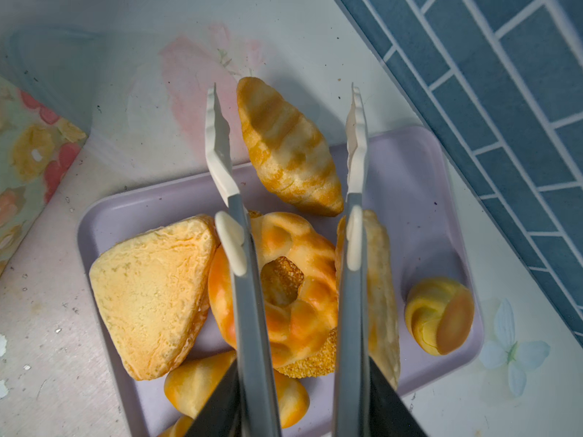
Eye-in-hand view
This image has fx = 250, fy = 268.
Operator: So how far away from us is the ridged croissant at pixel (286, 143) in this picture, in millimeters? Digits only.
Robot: 205
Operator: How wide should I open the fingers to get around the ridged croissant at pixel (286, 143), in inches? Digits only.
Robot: 2.6
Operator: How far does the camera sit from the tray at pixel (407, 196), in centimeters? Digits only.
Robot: 28.7
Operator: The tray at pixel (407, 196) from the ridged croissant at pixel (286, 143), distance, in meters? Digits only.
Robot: 0.163
